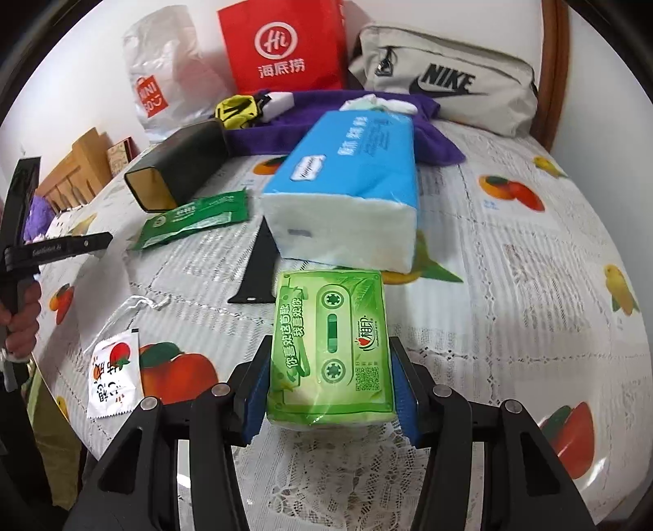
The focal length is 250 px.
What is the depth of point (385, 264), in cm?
15.3
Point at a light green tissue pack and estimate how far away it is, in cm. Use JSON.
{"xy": [329, 369], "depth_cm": 9.6}
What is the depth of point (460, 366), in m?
0.116
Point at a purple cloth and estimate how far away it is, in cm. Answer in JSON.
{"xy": [277, 137], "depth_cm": 25.9}
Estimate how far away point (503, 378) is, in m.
0.108
